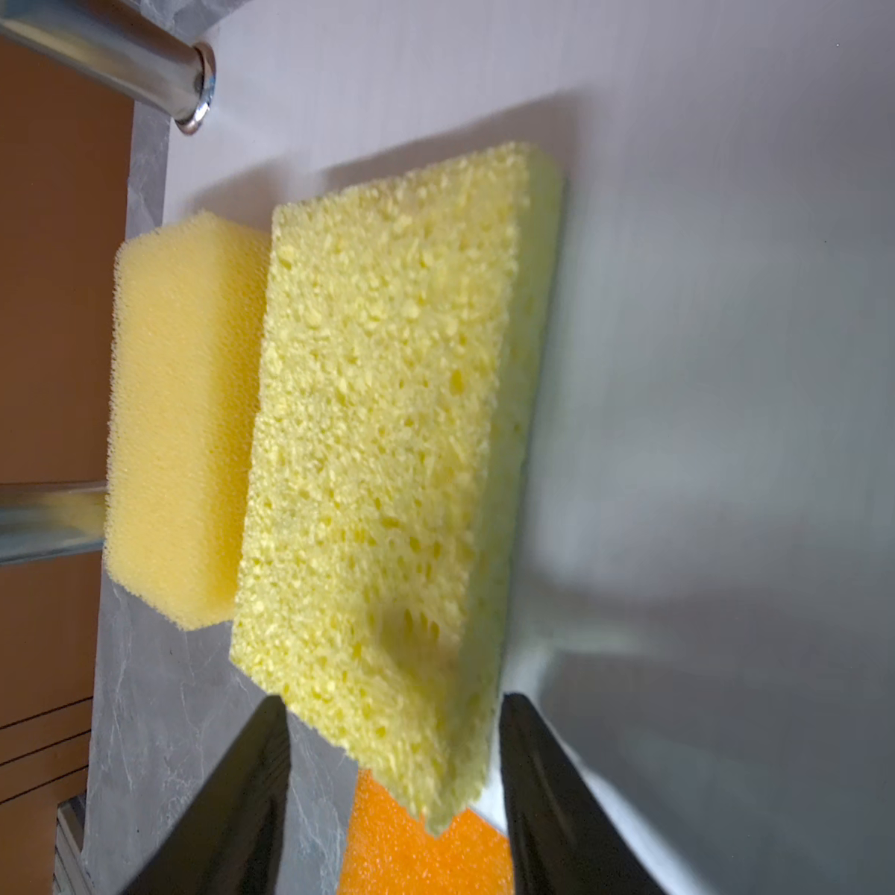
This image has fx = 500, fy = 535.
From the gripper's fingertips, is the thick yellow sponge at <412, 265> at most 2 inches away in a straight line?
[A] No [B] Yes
[A] No
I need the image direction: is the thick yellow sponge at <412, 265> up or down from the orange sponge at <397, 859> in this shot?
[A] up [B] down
[A] up
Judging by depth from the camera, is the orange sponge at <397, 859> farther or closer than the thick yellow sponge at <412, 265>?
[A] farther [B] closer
[A] farther
